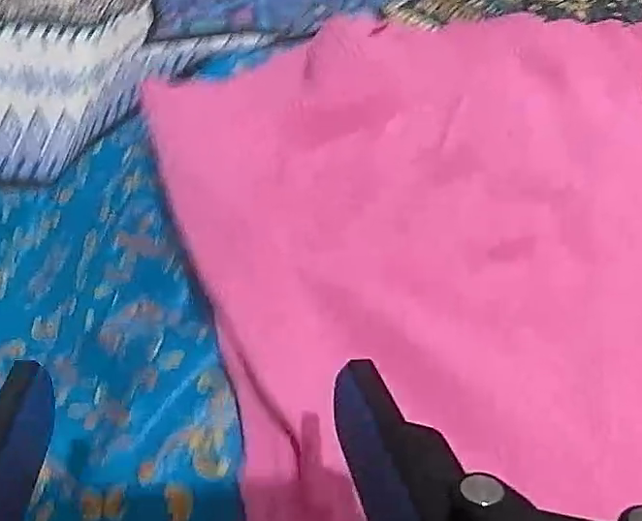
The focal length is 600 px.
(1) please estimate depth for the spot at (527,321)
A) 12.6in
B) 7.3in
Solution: B
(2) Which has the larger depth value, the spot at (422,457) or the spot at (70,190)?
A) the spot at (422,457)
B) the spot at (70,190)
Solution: B
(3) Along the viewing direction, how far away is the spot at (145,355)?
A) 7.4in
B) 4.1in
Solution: A
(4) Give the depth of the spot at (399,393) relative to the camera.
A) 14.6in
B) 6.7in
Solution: B
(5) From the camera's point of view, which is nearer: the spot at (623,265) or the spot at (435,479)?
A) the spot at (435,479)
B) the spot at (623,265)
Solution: A
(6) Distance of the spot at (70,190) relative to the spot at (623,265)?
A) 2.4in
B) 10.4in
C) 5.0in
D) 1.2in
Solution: B
